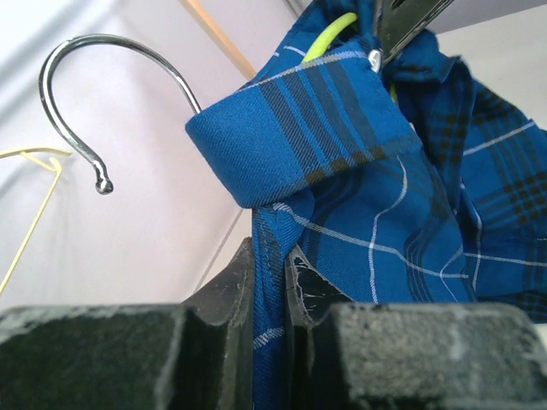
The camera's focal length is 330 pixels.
(1) Tell me which of the spot at (469, 333) and the spot at (73, 205) sits nearer to the lens.
Solution: The spot at (469, 333)
(2) which is deeper the spot at (133, 301) or the spot at (48, 137)
Solution: The spot at (133, 301)
(3) At what distance from the camera does the spot at (388, 99) appear?
Solution: 13.4cm
(4) What's the straight distance from the spot at (488, 66) over to the spot at (469, 333)?
Solution: 71.7cm
(5) Which has the larger depth value, the spot at (370, 299) or the spot at (488, 66)?
Solution: The spot at (488, 66)
(6) distance from the spot at (133, 301) to the spot at (73, 205)?
Solution: 24.0cm
